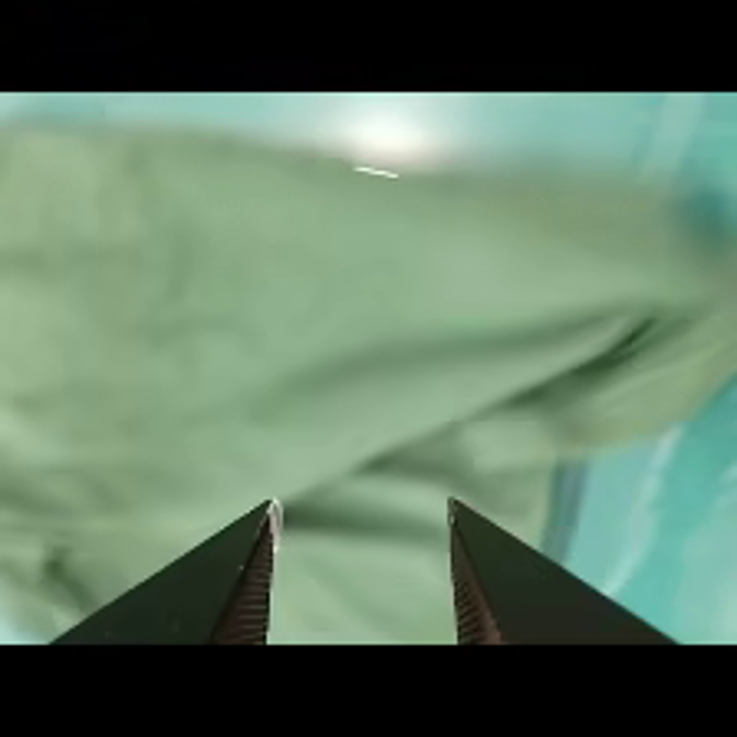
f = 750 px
**Question:** what's the real distance the surface at 449,607 to the surface at 607,551
a: 6.4 inches
b: 3.0 inches
**Answer:** b

**Question:** Distance between the surface at 166,435 and the surface at 110,439 please
a: 0.8 inches
b: 1.3 inches
c: 0.5 inches
**Answer:** b

**Question:** The surface at 110,439 vs the surface at 607,551, which is nearer the lens?
a: the surface at 607,551
b: the surface at 110,439
**Answer:** a

**Question:** Less than 30 inches between the lens and the surface at 189,383?
a: Yes
b: No
**Answer:** a

**Question:** Under 30 inches from the camera, the surface at 31,347?
a: Yes
b: No
**Answer:** a

